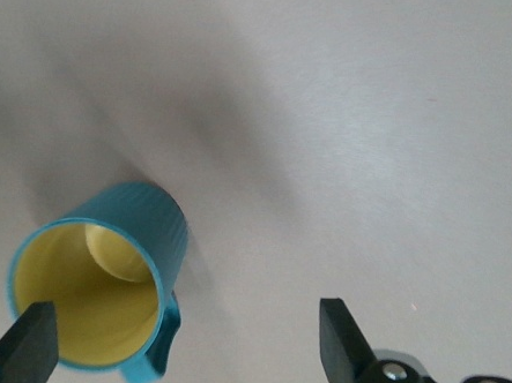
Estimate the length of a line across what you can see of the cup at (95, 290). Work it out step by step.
Actual size ~ 11.5 cm
Opposite edges: (73, 367), (128, 182)
Apparent size = sqrt((128 - 73)**2 + (367 - 182)**2) = 193 px
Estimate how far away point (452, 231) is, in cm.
29.2
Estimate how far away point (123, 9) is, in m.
0.292
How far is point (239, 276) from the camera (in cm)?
30.9
